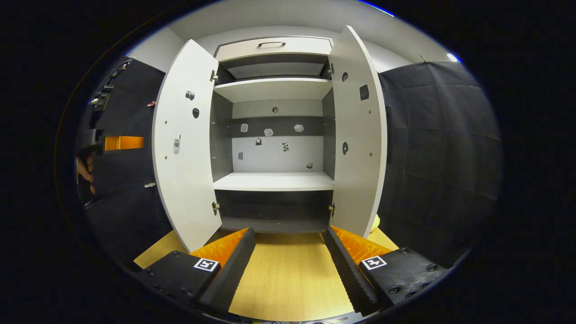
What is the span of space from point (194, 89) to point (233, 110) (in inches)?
15.41

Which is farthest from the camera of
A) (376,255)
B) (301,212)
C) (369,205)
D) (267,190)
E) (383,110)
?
(301,212)

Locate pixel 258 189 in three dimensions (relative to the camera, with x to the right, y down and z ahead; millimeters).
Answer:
(-109, 97, 498)

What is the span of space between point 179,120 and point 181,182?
0.196m

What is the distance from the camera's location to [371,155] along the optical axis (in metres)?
0.260

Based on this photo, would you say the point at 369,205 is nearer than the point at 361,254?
No

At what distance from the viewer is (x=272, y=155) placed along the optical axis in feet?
2.489

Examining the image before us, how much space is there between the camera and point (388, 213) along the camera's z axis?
88.6 cm

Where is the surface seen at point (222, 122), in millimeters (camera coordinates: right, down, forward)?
(-314, -231, 601)

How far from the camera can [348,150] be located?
1.226 ft

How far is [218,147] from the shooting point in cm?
57.8

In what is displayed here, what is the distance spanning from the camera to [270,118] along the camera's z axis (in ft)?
2.370

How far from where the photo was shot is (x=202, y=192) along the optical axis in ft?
1.399

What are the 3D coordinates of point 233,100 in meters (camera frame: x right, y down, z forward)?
(-0.294, -0.395, 0.652)

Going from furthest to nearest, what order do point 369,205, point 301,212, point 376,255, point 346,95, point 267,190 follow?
point 301,212 > point 267,190 > point 346,95 > point 369,205 > point 376,255

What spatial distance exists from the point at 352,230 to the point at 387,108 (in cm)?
113.5

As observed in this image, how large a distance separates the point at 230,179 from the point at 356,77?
0.620 m

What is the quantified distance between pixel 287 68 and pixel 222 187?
0.731m

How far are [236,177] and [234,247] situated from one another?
1.875 feet

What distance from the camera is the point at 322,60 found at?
1.551ft

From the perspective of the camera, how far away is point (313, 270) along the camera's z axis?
0.397 m

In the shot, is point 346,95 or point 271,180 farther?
point 271,180

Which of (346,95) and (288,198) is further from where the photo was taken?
(288,198)
